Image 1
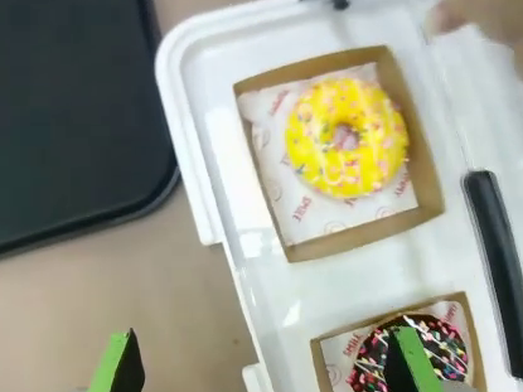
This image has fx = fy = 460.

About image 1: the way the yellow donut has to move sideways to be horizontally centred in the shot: left.
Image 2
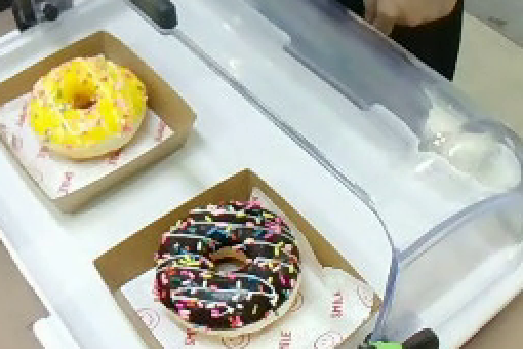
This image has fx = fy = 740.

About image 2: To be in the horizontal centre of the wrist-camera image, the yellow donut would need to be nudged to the right.
